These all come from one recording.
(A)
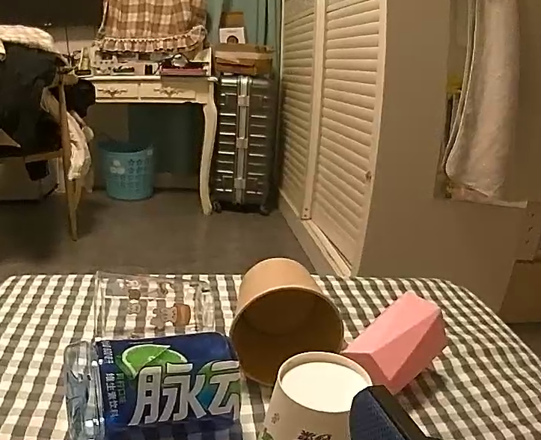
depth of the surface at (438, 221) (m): 1.31
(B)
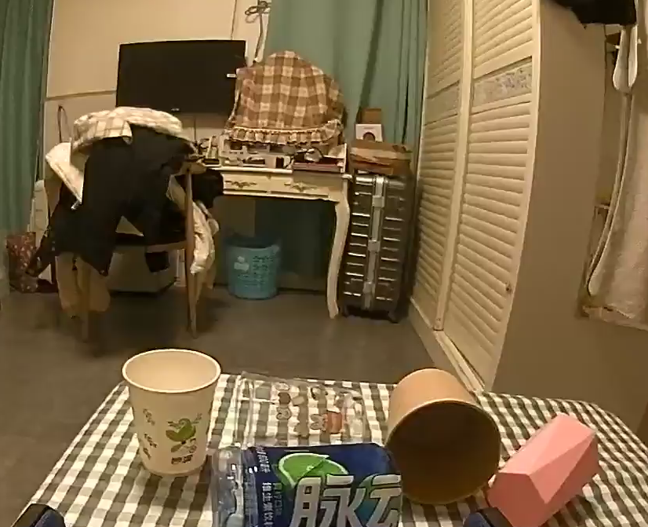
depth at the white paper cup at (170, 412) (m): 0.30
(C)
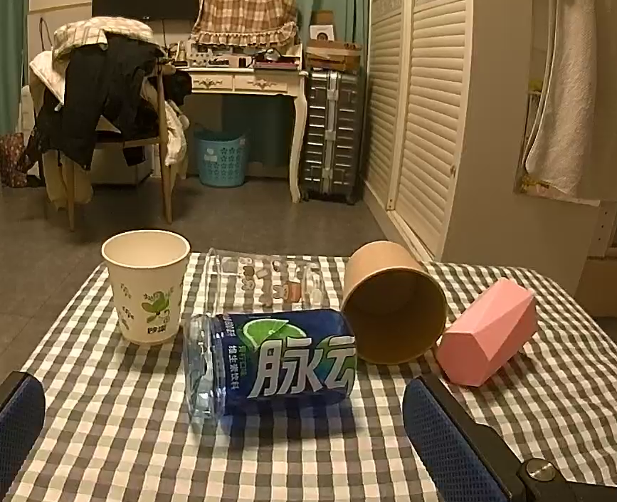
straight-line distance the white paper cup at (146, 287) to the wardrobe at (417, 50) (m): 1.71
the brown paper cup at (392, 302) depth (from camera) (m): 0.39
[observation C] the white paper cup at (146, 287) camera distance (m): 0.31
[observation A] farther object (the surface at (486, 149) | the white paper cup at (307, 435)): surface at (486, 149)
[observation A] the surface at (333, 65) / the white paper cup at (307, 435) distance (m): 1.71
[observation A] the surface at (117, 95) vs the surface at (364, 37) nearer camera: surface at (364, 37)
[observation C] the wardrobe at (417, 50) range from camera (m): 1.66
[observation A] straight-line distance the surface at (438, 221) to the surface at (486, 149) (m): 0.26
